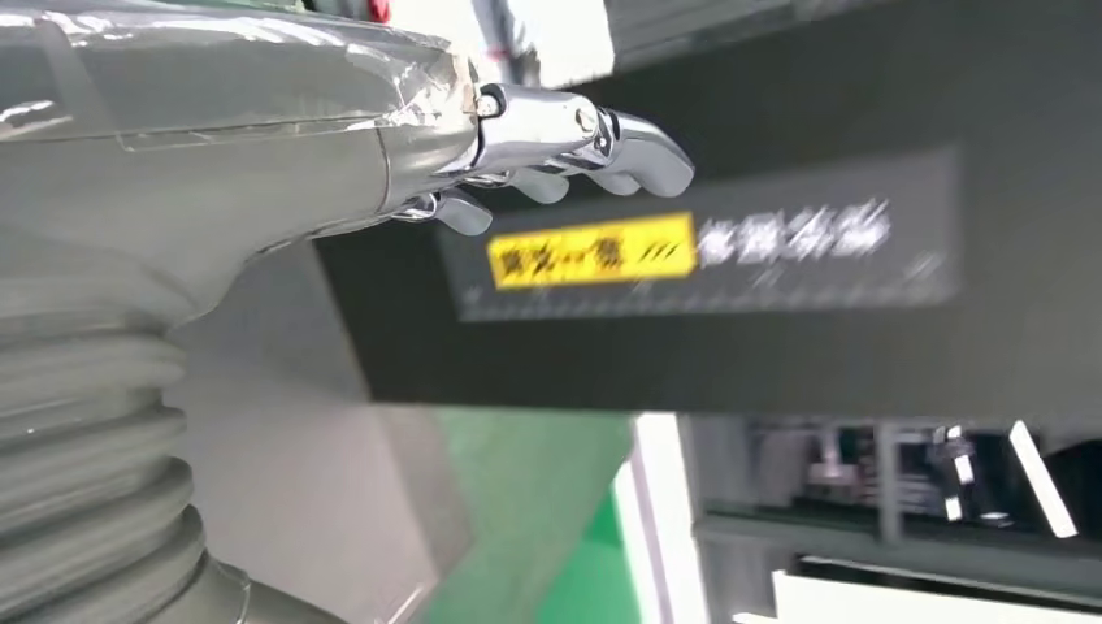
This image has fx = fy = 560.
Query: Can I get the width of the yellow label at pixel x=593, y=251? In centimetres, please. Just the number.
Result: 2.5
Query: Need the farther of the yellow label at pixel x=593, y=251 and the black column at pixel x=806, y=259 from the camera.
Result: yellow label
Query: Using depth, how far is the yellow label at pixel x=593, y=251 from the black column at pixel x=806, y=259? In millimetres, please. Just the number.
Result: 83
